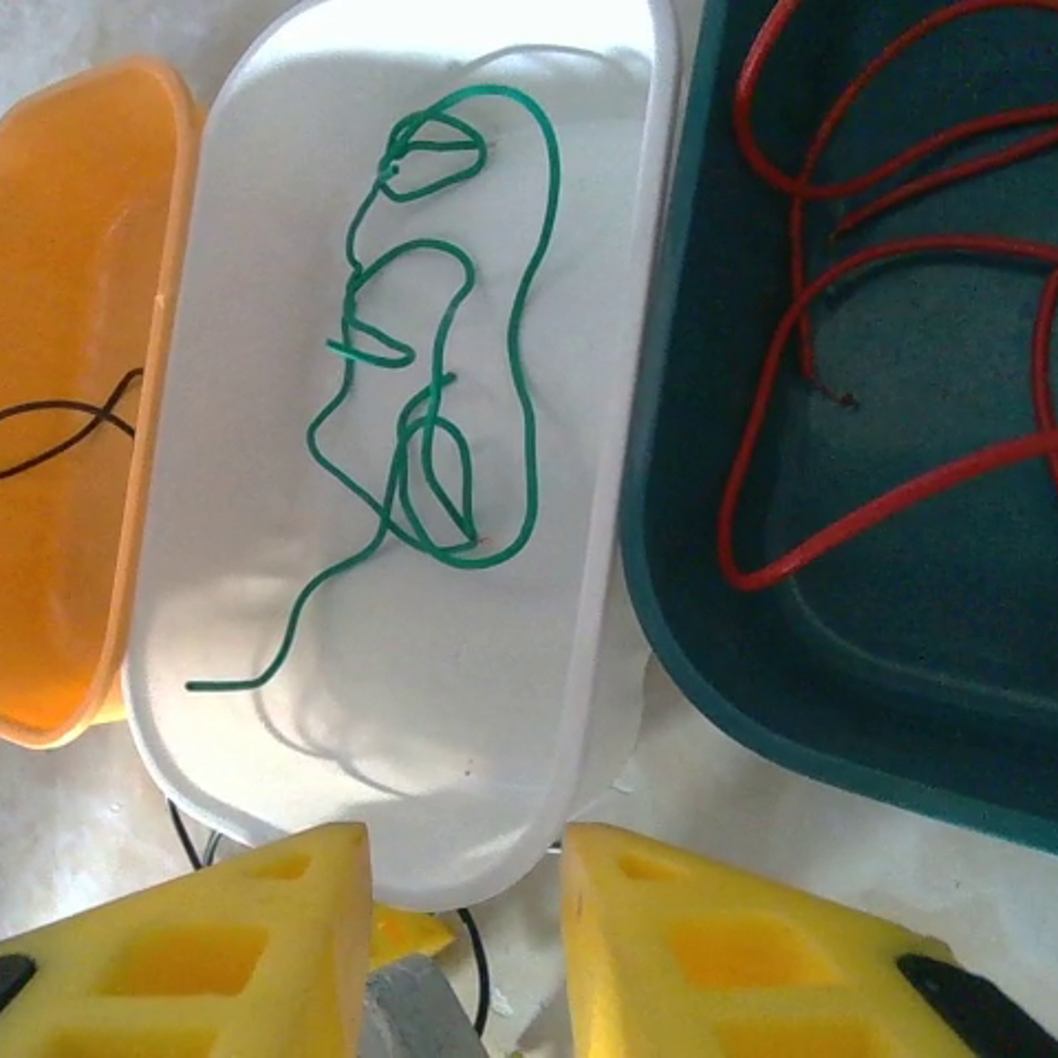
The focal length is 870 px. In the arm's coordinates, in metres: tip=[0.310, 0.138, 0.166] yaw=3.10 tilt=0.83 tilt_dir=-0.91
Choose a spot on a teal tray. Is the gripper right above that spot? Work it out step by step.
Teal tray: at (858, 673)
Spot straight below the gripper: (812, 752)
Offset right in the image ~ 0.012 m
Offset up in the image ~ 0.020 m
Image right, in the arm's axes = (cos(yaw), sin(yaw)) = (cos(3.10), sin(3.10)) = (-0.999, 0.042)
Image up, in the arm's axes = (-sin(yaw), cos(yaw)) = (-0.042, -0.999)
Move = offset right * image right + offset up * image up = 0.012 * (-0.999, 0.042) + 0.020 * (-0.042, -0.999) = (-0.013, -0.019) m
New position = tip + move = (0.310, 0.138) + (-0.013, -0.019) = (0.297, 0.119) m
Length of the move = sqrt((-0.013)**2 + (-0.019)**2) = 0.023 m
Lined up (within 0.02 m)? 0.023 >= 0.02, so no
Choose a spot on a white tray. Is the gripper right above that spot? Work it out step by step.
White tray: at (274, 574)
Spot straight below the gripper: (812, 752)
Offset right in the image ~ -0.180 m
Offset up in the image ~ 0.056 m
Image right, in the arm's axes = (cos(yaw), sin(yaw)) = (cos(3.10), sin(3.10)) = (-0.999, 0.042)
Image up, in the arm's axes = (-sin(yaw), cos(yaw)) = (-0.042, -0.999)
Move = offset right * image right + offset up * image up = -0.180 * (-0.999, 0.042) + 0.056 * (-0.042, -0.999) = (0.177, -0.064) m
New position = tip + move = (0.310, 0.138) + (0.177, -0.064) = (0.487, 0.074) m
Length of the move = sqrt(0.177**2 + (-0.064)**2) = 0.188 m
Lined up (within 0.02 m)? 0.188 >= 0.02, so no
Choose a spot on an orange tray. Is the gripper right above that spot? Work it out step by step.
Orange tray: at (42, 243)
Spot straight below the gripper: (812, 752)
Offset right in the image ~ -0.314 m
Offset up in the image ~ 0.215 m
Image right, in the arm's axes = (cos(yaw), sin(yaw)) = (cos(3.10), sin(3.10)) = (-0.999, 0.042)
Image up, in the arm's axes = (-sin(yaw), cos(yaw)) = (-0.042, -0.999)
Move = offset right * image right + offset up * image up = -0.314 * (-0.999, 0.042) + 0.215 * (-0.042, -0.999) = (0.305, -0.228) m
New position = tip + move = (0.310, 0.138) + (0.305, -0.228) = (0.615, -0.090) m
Length of the move = sqrt(0.305**2 + (-0.228)**2) = 0.381 m
Lined up (within 0.02 m)? 0.381 >= 0.02, so no
